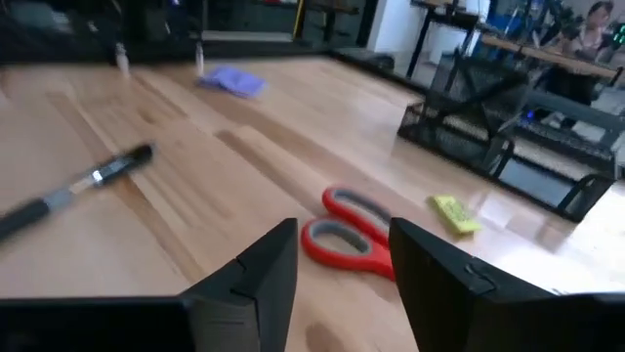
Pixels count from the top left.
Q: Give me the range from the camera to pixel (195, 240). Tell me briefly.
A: Measured from the camera, pixel (195, 240) is 190 millimetres away.
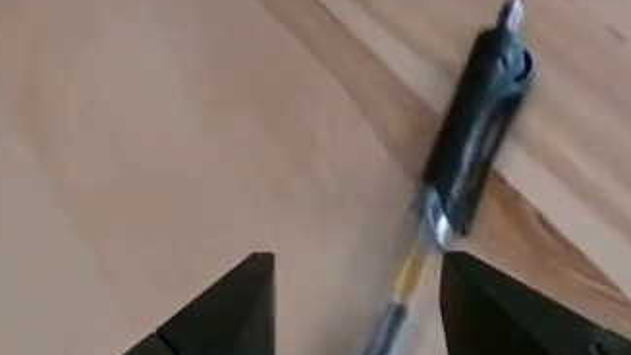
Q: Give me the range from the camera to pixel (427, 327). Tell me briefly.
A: Measured from the camera, pixel (427, 327) is 132 millimetres away.
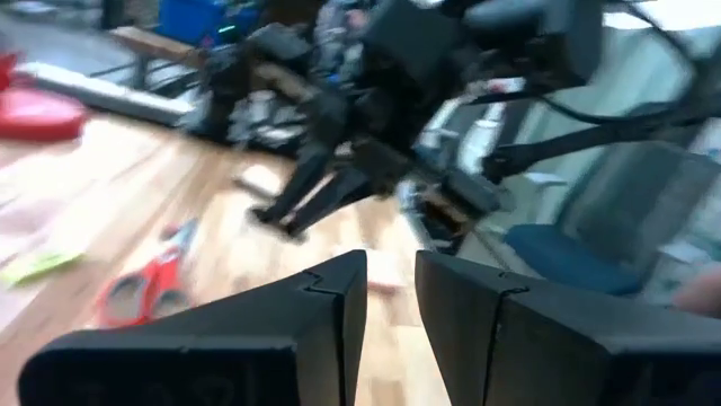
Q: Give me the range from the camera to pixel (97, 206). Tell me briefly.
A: Measured from the camera, pixel (97, 206) is 403 millimetres away.
